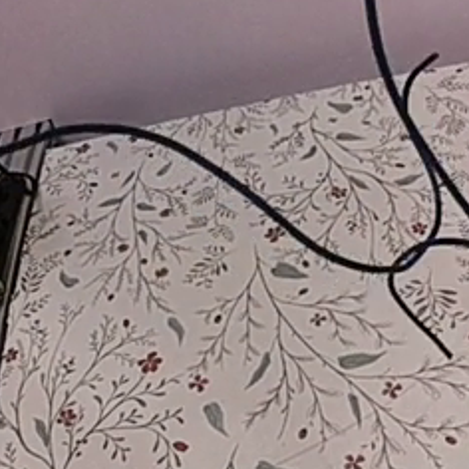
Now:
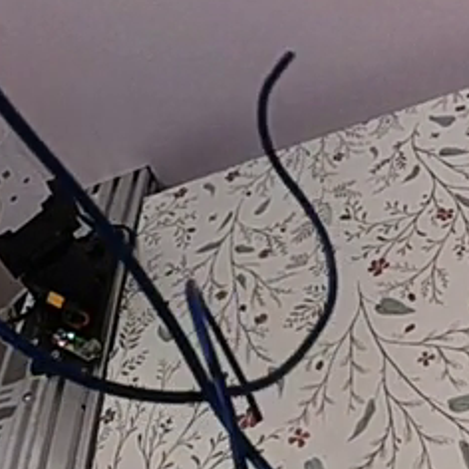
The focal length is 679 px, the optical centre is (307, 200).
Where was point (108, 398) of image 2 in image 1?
[9, 338]
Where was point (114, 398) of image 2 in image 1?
[15, 338]
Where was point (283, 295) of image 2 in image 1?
[183, 252]
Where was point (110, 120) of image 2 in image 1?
[21, 70]
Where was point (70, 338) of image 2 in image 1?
out of view
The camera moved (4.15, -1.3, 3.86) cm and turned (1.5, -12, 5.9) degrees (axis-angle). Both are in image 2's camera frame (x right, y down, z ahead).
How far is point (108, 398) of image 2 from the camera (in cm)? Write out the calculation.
Same point in image 1: (9, 338)
Lens distortion: too large to triangulate
Estimated depth ≈ 53.4 cm
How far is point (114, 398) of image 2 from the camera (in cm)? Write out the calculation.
Same point in image 1: (15, 338)
Lens distortion: too large to triangulate
Estimated depth ≈ 53.2 cm
